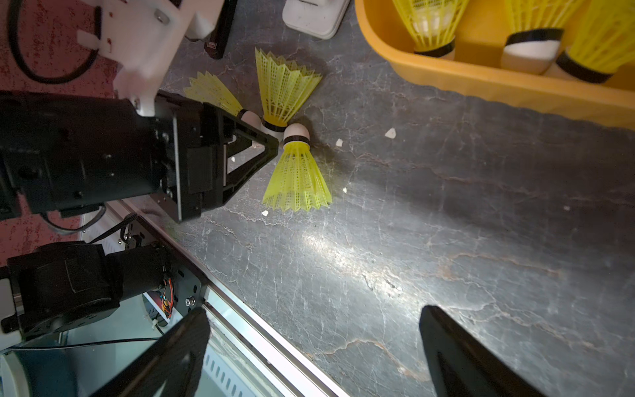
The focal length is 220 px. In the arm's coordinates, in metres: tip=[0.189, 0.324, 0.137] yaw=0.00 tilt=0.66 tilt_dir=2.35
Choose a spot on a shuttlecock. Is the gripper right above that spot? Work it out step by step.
Shuttlecock: pixel (296, 189)
Where the gripper would land: (380, 252)
Offset right in the image ≈ -0.063 m
Offset up in the image ≈ 0.054 m
Image right, in the arm's axes = (cos(yaw), sin(yaw)) = (cos(0.00), sin(0.00)) = (1.000, 0.000)
Image up, in the arm's axes = (-sin(yaw), cos(yaw)) = (0.000, 1.000)
Move = offset right × image right + offset up × image up = -0.063 × (1.000, 0.000) + 0.054 × (0.000, 1.000) = (-0.063, 0.054) m
New position = tip + move = (0.189, 0.324) + (-0.063, 0.054) = (0.126, 0.378) m
Distance to move = √((-0.063)² + 0.054²) = 0.083 m
Lined up (within 0.02 m)? 0.083 ≥ 0.02, so no
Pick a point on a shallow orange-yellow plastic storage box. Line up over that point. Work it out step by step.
Shallow orange-yellow plastic storage box: pixel (473, 75)
Where the gripper would land: (380, 252)
Offset right in the image ≈ 0.061 m
Offset up in the image ≈ 0.109 m
Image right, in the arm's axes = (cos(yaw), sin(yaw)) = (cos(0.00), sin(0.00)) = (1.000, 0.000)
Image up, in the arm's axes = (-sin(yaw), cos(yaw)) = (0.000, 1.000)
Move = offset right × image right + offset up × image up = 0.061 × (1.000, 0.000) + 0.109 × (0.000, 1.000) = (0.061, 0.109) m
New position = tip + move = (0.189, 0.324) + (0.061, 0.109) = (0.250, 0.433) m
Distance to move = √(0.061² + 0.109²) = 0.125 m
Lined up before the move (within 0.02 m)? 0.125 ≥ 0.02, so no
